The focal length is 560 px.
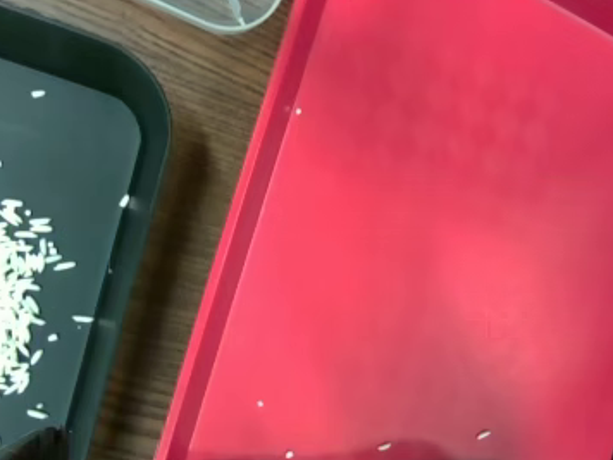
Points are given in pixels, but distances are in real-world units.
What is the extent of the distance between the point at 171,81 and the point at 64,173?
0.166 ft

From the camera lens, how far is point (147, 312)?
0.22 m

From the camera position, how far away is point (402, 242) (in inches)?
9.50

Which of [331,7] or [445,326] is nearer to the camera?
[331,7]

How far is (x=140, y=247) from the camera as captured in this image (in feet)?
0.65

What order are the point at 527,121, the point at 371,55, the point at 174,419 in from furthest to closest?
the point at 527,121 → the point at 371,55 → the point at 174,419

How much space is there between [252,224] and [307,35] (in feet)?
0.25

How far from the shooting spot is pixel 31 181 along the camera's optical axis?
0.20 metres

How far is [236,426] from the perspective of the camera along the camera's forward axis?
0.751 ft

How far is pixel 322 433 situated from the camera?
0.785 ft

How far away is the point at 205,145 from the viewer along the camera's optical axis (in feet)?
0.72

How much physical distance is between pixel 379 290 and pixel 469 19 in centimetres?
12.3

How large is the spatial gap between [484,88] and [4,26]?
0.598 feet

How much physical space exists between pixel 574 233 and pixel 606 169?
35 millimetres

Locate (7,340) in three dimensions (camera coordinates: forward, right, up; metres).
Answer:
(0.204, -0.106, -0.040)

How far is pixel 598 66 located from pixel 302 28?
0.481 feet

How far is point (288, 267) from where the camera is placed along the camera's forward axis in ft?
0.75

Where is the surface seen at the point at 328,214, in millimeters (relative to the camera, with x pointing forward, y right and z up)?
(232, 9, 6)

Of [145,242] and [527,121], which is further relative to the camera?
[527,121]

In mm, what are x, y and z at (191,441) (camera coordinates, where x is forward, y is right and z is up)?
(225, -46, -86)

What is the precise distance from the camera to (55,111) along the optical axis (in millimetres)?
202

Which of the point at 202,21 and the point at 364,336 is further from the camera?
the point at 364,336

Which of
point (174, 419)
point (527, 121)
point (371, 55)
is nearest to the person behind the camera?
point (174, 419)
